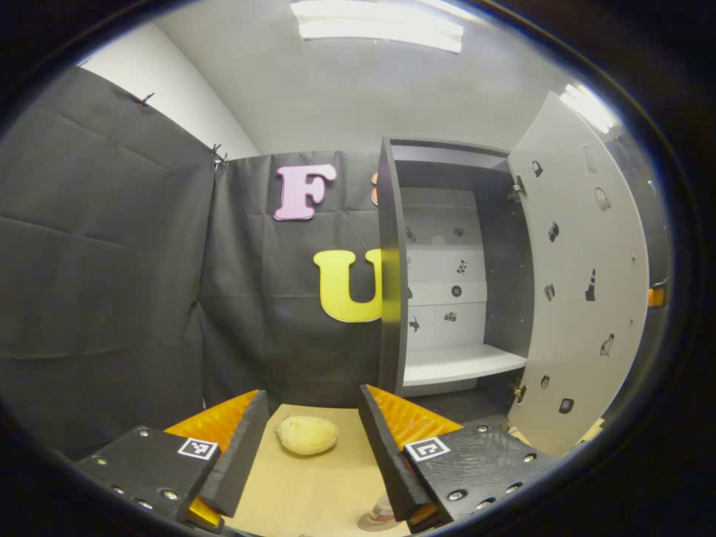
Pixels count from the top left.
Prompt: Find the distance between point <120, 212> and the camera.
Response: 19.0 in.

Prompt: Of point <376, 145> and point <209, 168>, which is a longer way from the camera?
Response: Point <376, 145>.

Prompt: Can you tell how far point <343, 297> is from the camera?
Response: 36.8 in.

Prompt: the depth at point <347, 116>?
Response: 85.4 in.

Prompt: From this vantage point, how far off is point <465, 171>?
Response: 24.4 in.

Prompt: What depth does the camera see point <432, 399> at?
Response: 27.9 in.

